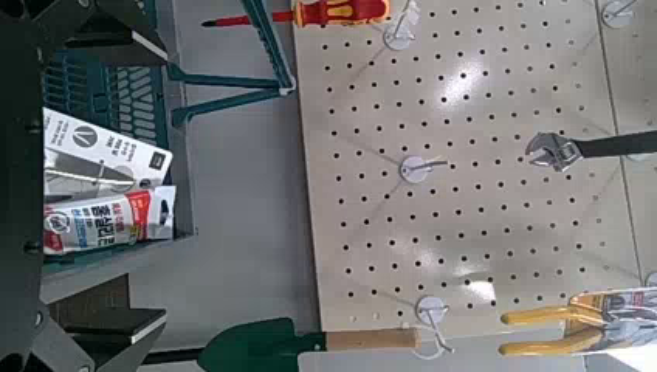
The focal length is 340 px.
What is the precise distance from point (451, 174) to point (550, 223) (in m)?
0.138

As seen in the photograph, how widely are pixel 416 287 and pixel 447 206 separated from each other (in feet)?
0.354

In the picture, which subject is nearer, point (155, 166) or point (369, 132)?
point (155, 166)

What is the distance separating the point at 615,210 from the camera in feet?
1.369

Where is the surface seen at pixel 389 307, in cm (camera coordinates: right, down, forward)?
(7.4, 14.8, 41.4)

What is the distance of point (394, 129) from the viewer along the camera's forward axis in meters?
0.429

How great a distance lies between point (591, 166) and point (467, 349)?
28.3 centimetres

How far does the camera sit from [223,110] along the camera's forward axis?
46.7 centimetres

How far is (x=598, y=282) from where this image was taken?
413 millimetres

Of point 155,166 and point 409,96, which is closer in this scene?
point 155,166

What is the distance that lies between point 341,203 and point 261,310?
0.181 m

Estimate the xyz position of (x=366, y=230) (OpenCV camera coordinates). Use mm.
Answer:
(46, 53, 421)

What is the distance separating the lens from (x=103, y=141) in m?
0.273

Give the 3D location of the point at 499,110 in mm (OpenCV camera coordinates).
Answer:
(217, -99, 427)

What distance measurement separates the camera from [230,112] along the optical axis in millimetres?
466

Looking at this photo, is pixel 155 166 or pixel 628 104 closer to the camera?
pixel 155 166

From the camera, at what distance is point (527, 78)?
42.9 cm

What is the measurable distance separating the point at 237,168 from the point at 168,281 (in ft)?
0.594

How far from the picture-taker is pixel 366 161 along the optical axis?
16.80 inches

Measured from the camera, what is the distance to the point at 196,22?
1.566 feet

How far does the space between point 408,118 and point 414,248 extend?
166mm
